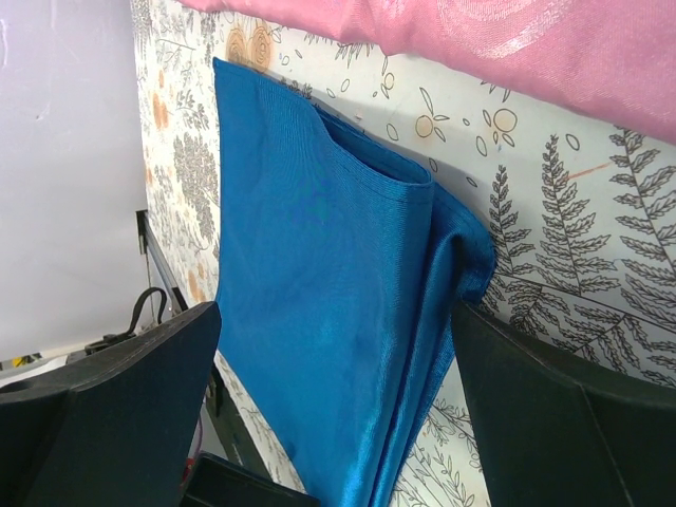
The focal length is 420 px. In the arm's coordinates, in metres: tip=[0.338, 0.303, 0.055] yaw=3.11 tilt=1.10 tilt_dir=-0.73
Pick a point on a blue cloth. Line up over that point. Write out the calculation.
Blue cloth: at (351, 254)
Spot straight below the gripper: (379, 300)
Gap right in the image ~ -0.039 m
Gap up in the image ~ 0.008 m
Image right, in the arm's axes = (cos(yaw), sin(yaw)) = (cos(3.11), sin(3.11)) = (-1.000, 0.032)
Image up, in the arm's axes = (-sin(yaw), cos(yaw)) = (-0.032, -1.000)
Move = gap right * image right + gap up * image up = -0.039 * (-1.000, 0.032) + 0.008 * (-0.032, -1.000) = (0.039, -0.009) m
Goal = tip + move = (0.338, 0.303) + (0.039, -0.009) = (0.377, 0.294) m
Distance to move = sqrt(0.039**2 + (-0.009)**2) = 0.040 m
Already lined up (within 0.02 m)? 0.040 >= 0.02, so no
